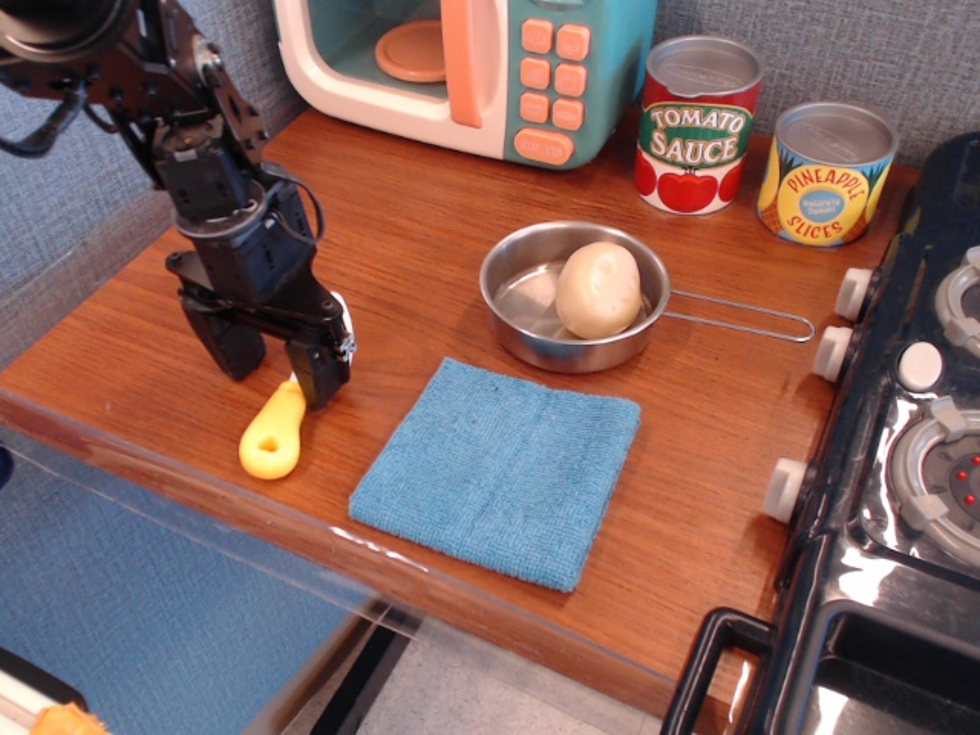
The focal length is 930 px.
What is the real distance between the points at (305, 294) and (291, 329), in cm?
2.1
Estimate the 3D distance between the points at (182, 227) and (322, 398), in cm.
10.4
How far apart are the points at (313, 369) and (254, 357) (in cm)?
7.4
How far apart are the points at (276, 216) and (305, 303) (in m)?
0.040
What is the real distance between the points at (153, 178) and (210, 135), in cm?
3.2
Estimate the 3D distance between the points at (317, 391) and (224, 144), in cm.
12.4
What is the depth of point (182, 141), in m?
0.372
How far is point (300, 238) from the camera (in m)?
0.430
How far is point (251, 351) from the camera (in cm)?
48.4
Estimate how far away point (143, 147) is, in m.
0.375
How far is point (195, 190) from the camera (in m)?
0.379
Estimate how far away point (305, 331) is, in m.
0.423
